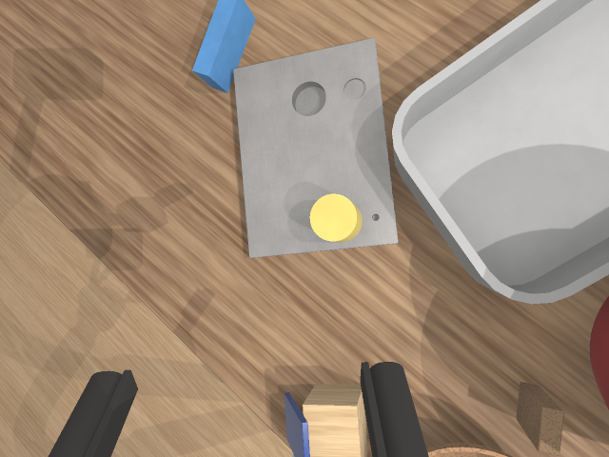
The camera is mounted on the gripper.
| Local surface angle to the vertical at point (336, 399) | 0 deg |
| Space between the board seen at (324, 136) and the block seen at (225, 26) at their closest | 6 mm |
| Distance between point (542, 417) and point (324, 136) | 302 mm |
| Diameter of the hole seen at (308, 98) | 36 mm |
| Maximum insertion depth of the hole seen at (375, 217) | 7 mm |
